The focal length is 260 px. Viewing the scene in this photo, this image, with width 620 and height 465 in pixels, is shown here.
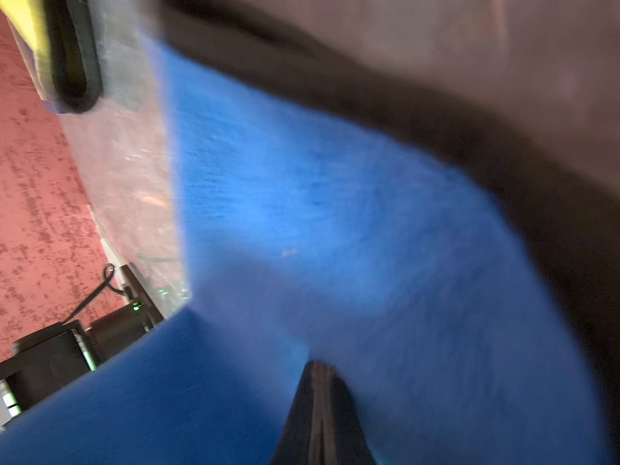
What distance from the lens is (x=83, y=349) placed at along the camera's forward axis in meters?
0.317

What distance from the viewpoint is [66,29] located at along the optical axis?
0.157 m

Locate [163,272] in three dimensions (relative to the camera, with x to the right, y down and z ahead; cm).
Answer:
(-14.6, 3.7, 26.7)

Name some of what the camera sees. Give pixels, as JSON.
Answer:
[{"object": "blue dishcloth", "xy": [313, 202]}]

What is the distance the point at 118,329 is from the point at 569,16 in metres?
0.460

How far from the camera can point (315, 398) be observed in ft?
0.248

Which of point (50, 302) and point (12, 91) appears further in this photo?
point (50, 302)

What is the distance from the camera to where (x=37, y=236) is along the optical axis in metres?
0.534

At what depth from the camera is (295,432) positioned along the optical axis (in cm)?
6.5

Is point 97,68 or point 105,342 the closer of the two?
point 97,68

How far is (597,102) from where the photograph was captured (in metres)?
0.034

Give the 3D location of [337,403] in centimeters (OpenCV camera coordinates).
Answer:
(0.8, 4.4, 7.3)

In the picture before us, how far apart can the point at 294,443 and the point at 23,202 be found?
69.1 centimetres

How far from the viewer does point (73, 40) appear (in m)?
0.162

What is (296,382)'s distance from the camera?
105mm

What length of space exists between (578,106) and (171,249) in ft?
0.755

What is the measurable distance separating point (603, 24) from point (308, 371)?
94 millimetres

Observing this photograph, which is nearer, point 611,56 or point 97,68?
point 611,56
